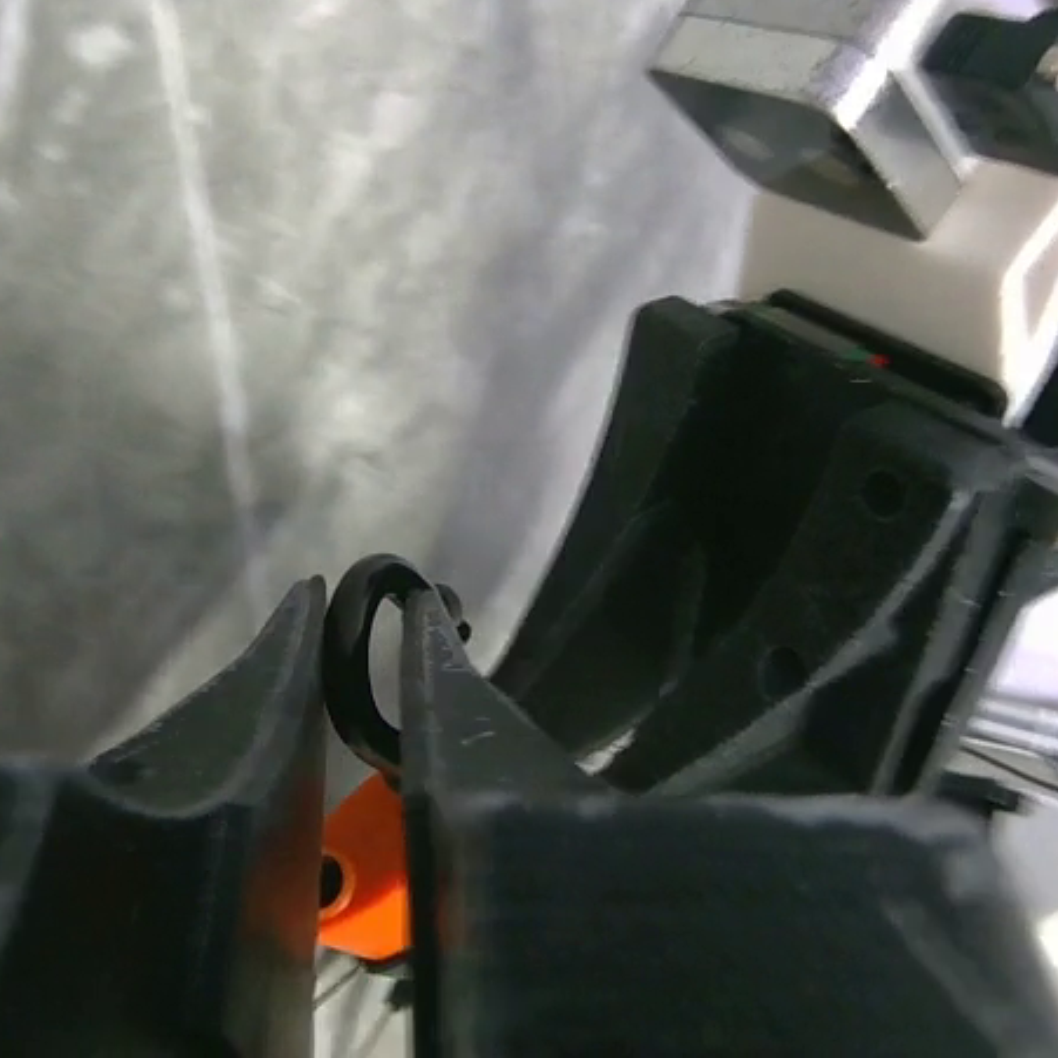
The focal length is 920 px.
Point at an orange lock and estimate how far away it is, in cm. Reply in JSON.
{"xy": [364, 892], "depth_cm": 15.4}
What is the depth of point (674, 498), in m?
0.177
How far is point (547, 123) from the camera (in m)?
0.226
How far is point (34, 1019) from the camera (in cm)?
3.9
